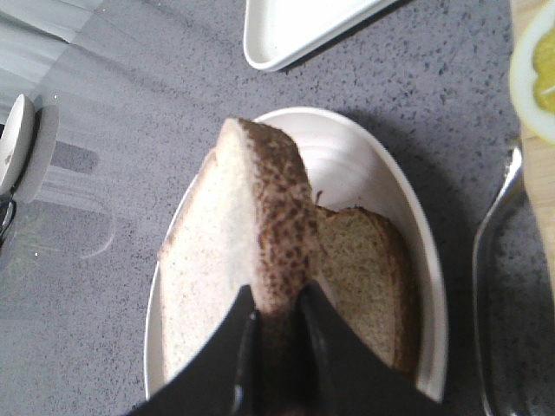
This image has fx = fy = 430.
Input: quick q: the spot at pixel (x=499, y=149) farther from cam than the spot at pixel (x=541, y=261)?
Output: Yes.
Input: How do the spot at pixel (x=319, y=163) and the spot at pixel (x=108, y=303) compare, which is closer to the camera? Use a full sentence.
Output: The spot at pixel (x=319, y=163) and the spot at pixel (x=108, y=303) differ in depth, and the closer of them is the spot at pixel (x=319, y=163).
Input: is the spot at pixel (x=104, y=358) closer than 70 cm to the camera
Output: Yes.
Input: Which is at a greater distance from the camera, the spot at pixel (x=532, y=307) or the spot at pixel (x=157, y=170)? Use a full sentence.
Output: Comparing the spot at pixel (x=532, y=307) with the spot at pixel (x=157, y=170), the object at greater depth is the spot at pixel (x=157, y=170).
